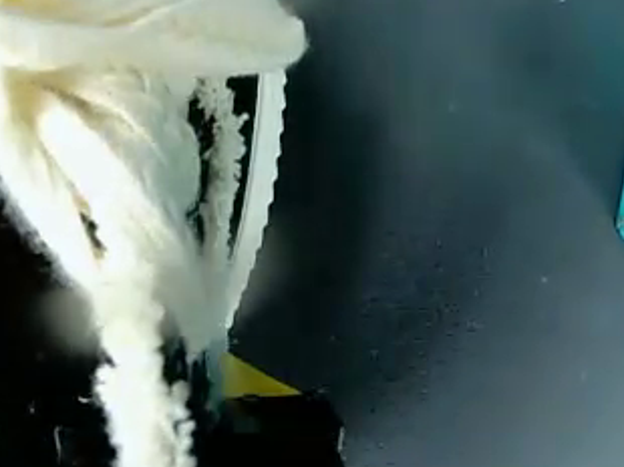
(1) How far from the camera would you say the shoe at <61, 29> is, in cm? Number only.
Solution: 5.0
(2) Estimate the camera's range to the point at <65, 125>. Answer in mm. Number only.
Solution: 53
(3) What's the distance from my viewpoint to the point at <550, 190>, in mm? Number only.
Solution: 142
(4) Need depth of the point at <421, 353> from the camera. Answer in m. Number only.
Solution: 0.142
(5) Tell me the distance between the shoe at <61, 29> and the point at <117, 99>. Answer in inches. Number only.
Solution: 0.6
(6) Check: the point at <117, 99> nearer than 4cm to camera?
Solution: Nope.
